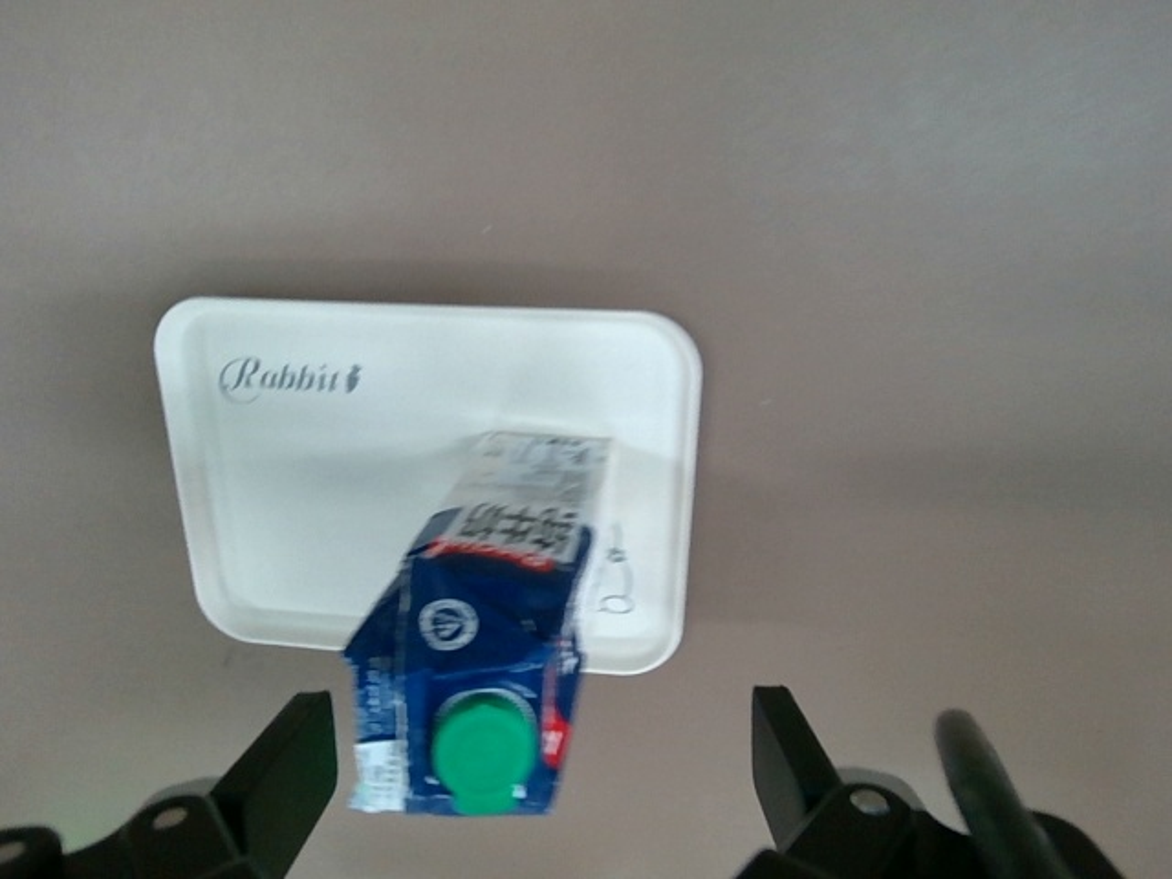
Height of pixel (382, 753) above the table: 209 millimetres.
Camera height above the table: 378 millimetres.
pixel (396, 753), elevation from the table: 209 millimetres.
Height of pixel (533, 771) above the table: 202 millimetres.
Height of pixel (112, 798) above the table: 0 millimetres.
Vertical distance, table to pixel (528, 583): 166 millimetres.
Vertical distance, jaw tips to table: 243 millimetres.
